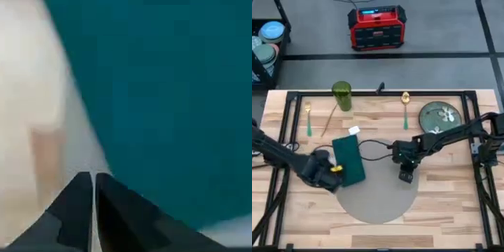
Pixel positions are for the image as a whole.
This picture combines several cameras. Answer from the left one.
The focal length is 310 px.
> How far is the cloth at [192, 84] from me, looking through this camera? [centimeters] No need to be exact. Write numbers in words.
Twenty centimetres
> the camera and the spot at pixel [45, 98] more than 22 centimetres apart? Reply YES or NO.
NO
> Would the spot at pixel [190, 232] be farther from the viewpoint than the spot at pixel [97, 127]? Reply YES or NO.
NO
> Say how far the spot at pixel [0, 240] is from the cloth at [192, 84]. [centimeters] No need to be exact. Write numbers in words.
Fifteen centimetres
> Which one is more distant from the lens: the spot at pixel [72, 207] or the spot at pixel [17, 181]?
The spot at pixel [17, 181]
